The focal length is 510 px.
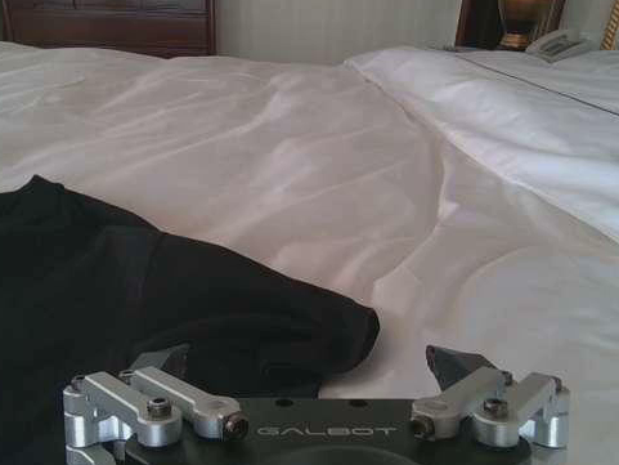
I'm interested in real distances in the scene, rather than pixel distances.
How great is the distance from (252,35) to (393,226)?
3.04 meters

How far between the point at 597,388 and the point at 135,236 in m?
0.32

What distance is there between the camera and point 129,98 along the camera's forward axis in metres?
0.86

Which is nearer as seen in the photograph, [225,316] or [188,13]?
[225,316]

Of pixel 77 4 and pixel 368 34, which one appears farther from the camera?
pixel 368 34

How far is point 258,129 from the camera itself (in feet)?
2.34

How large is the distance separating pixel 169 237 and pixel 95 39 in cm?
273.5

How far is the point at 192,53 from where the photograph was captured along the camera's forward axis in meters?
2.77

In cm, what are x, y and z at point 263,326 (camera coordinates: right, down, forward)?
(-2.8, 5.6, 29.6)

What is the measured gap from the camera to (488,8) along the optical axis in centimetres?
313.3

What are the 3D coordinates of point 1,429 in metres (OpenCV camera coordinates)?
(-0.150, 0.096, 0.236)

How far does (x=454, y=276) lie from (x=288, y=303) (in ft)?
0.43

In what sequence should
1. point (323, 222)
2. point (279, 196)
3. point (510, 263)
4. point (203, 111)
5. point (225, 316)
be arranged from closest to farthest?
point (225, 316)
point (510, 263)
point (323, 222)
point (279, 196)
point (203, 111)

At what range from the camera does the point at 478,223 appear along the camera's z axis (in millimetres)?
469

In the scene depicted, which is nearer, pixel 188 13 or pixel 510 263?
pixel 510 263

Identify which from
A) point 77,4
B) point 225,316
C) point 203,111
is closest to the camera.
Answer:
point 225,316

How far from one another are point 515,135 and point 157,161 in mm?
460

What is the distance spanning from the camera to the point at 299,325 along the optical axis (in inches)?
11.77

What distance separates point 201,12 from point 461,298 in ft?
8.99

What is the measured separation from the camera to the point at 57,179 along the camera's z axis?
19.88 inches

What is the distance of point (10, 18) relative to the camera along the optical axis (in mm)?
2588

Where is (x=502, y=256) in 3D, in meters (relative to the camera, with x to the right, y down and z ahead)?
(0.149, 0.019, 0.398)

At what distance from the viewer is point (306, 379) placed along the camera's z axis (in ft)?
0.89
